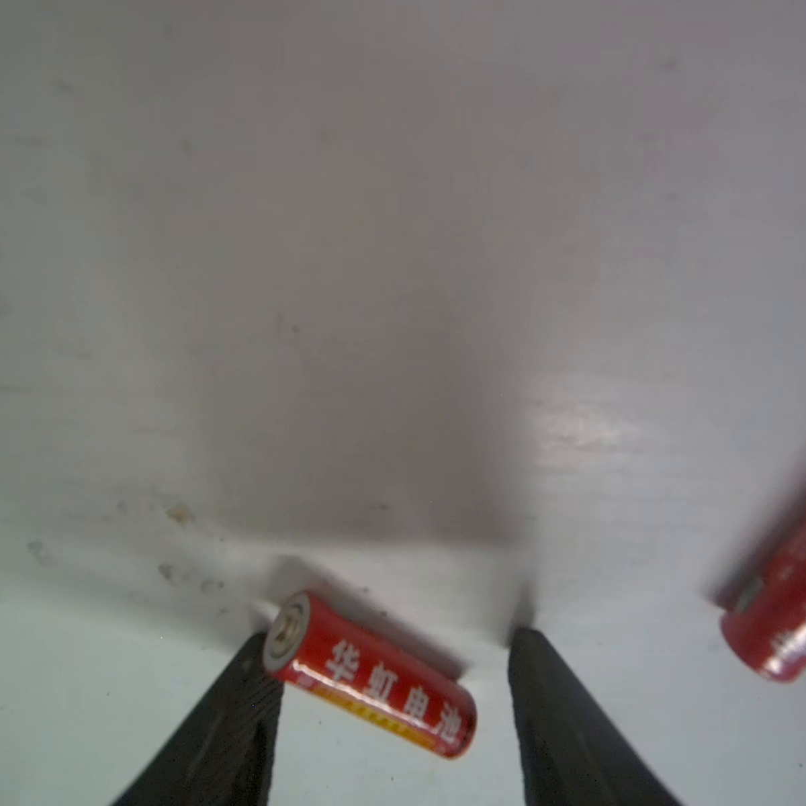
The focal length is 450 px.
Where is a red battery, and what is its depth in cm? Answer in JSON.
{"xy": [375, 678], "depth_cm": 8.5}
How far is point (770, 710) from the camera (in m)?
0.115
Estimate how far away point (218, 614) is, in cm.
8.8
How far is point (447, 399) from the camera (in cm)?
6.4
